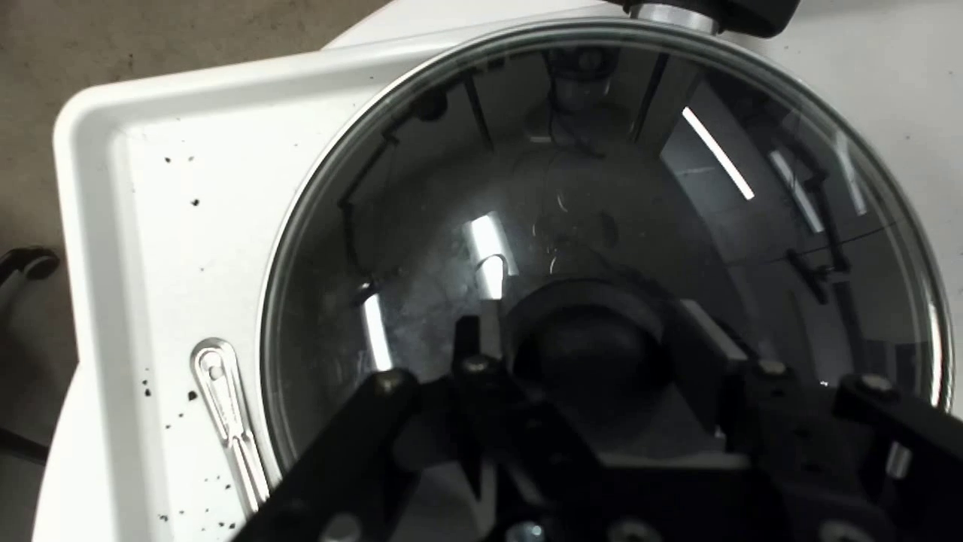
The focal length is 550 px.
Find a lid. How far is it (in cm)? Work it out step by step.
Location: (596, 160)
Endpoints: (277, 249), (919, 229)
Apparent size = sqrt((919 - 277)**2 + (249 - 229)**2) = 642 px
Physical size ~ 24.3 cm
Distance = focal length * physical size / apparent size = 550 * 24.3 / 642 = 20.8 cm
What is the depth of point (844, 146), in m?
0.206
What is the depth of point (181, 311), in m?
0.360
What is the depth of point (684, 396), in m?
0.155
